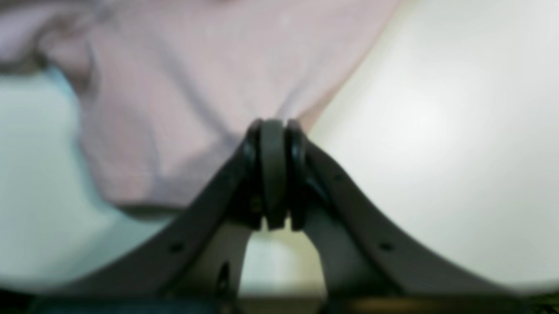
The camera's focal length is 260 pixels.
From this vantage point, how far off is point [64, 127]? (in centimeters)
As far as I can tell, point [64, 127] is 12.5 cm from the camera.
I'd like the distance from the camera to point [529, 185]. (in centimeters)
The scene depth at point [529, 185] is 14.6 cm.
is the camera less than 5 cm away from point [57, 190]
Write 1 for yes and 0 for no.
0
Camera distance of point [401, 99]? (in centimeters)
Measured from the camera, point [401, 99] is 13.9 cm away.
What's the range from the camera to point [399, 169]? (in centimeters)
Point [399, 169] appears at a camera distance of 13.8 cm.
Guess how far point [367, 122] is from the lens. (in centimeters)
The range from the camera to point [367, 122] is 13.7 cm.
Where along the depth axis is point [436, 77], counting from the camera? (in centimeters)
Looking through the camera, point [436, 77] is about 14.0 cm away.
